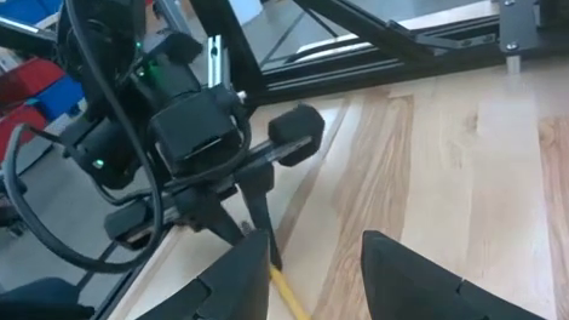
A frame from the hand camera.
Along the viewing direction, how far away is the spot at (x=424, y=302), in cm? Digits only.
6.9
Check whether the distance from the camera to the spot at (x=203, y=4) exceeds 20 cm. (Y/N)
Y.
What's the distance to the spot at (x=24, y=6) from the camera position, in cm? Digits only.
283.4
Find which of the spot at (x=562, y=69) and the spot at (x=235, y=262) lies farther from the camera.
spot at (x=562, y=69)
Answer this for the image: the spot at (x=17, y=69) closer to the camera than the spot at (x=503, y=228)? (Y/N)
N.
